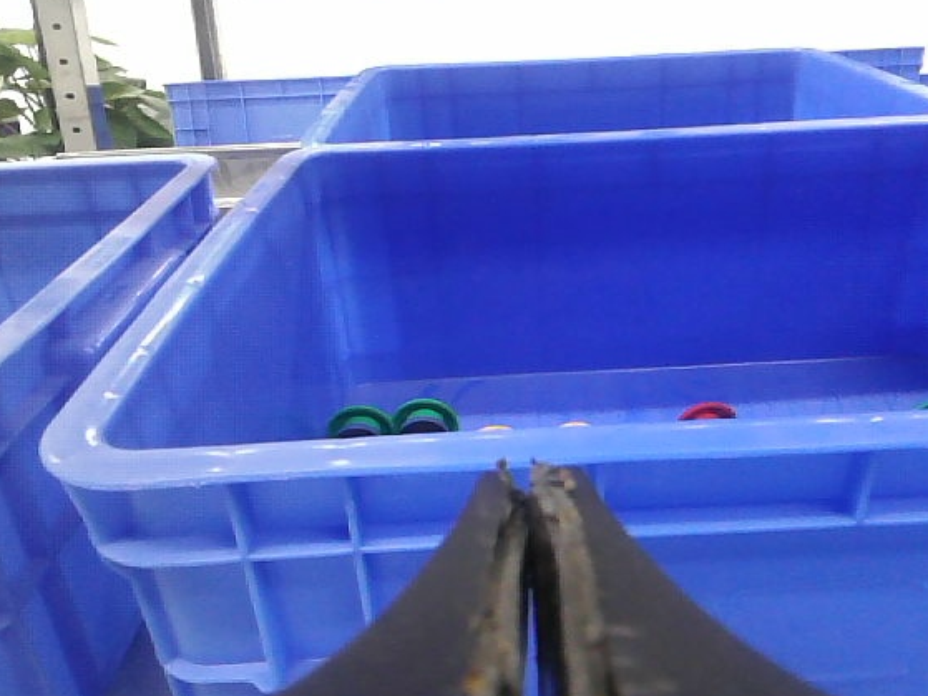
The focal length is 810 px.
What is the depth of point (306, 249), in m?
0.457
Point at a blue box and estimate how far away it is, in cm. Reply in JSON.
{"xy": [488, 100], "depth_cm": 79.0}
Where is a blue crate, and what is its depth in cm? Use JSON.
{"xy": [110, 258], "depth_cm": 33.7}
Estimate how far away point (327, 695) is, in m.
0.065
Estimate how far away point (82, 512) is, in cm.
21.2
